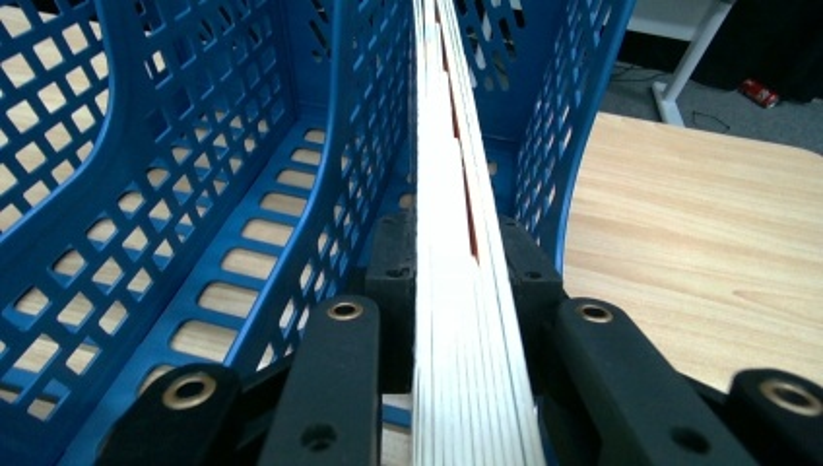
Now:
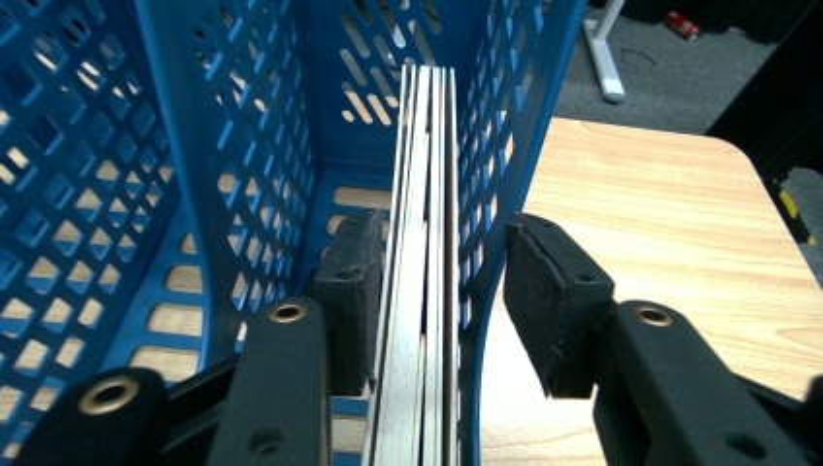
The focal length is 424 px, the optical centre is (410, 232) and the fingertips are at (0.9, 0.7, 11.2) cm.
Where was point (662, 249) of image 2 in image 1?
[740, 235]
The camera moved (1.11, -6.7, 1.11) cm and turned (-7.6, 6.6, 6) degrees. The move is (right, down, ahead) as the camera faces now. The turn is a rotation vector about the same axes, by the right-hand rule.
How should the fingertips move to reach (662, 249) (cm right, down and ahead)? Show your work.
Same point in image 1: (740, 235)
Lens distortion: small
Without the rotation = (740, 235) rotated by (7.6, -6.6, -6) degrees = (667, 150)
Shift in y = 150 − 249 = -99 px
Pixels from centre = 150 − 232 = -82 px
Depth = (focal length × move down − pixels from centre × move ahead) ÷ shift = (424 × (-6.7) − (-82) × 1.11) ÷ (-99) = (-2840.8 − (-91.02)) ÷ (-99) = -2749.78 ÷ (-99) = 27.8 cm
Right of the camera ≈ 16.7 cm
Down from the camera ≈ 1.1 cm
From the fingertips = (right, down, depth) − fingertips = (16.7, 1.1, 27.8) − (0.9, 0.7, 11.2) = (15.8, 0.4, 16.6) cm
Would closing now pinch that exact spot? no
